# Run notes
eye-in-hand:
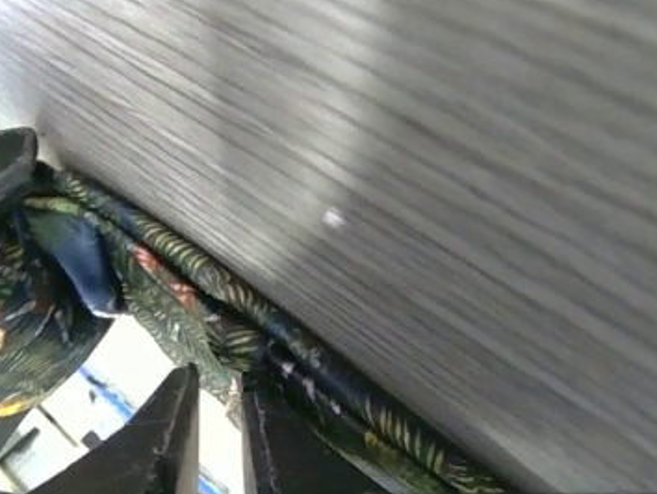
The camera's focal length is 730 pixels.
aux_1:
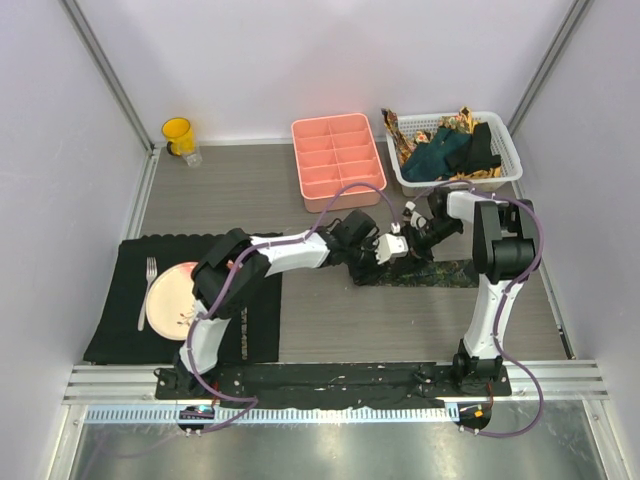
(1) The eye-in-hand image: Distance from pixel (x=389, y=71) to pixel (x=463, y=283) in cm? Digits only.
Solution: 2.7
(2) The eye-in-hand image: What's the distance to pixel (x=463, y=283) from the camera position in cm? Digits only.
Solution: 8.3
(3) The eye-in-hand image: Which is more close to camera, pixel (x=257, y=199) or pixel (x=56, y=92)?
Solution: pixel (x=257, y=199)
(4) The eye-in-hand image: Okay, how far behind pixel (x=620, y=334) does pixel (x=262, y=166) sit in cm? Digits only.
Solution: 2.5
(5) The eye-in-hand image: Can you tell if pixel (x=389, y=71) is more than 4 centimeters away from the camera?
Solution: Yes.
